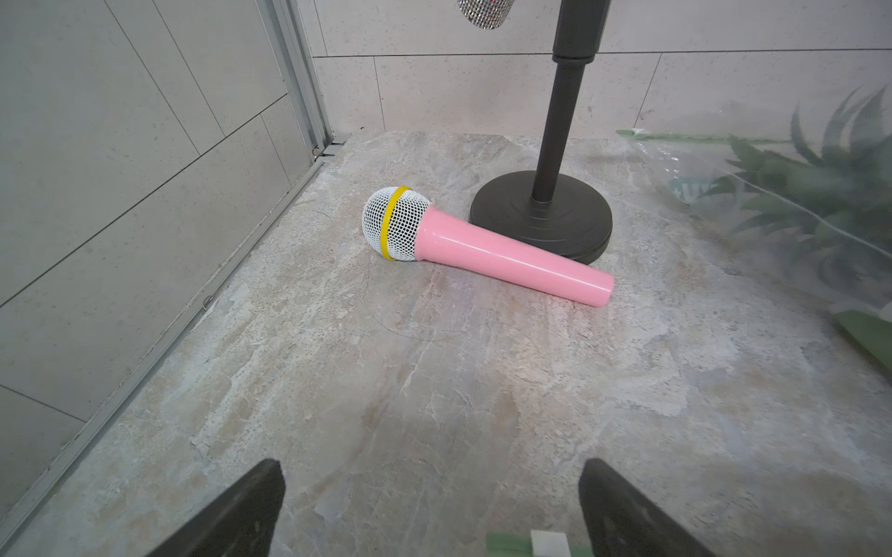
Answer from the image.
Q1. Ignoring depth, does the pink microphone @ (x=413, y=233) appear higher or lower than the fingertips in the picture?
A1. Higher.

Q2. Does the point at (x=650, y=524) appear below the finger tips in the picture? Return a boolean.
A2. True.

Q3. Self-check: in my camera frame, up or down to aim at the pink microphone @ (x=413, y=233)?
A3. Up.

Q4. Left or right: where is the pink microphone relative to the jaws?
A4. Left.

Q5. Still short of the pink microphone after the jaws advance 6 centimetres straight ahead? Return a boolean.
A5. True

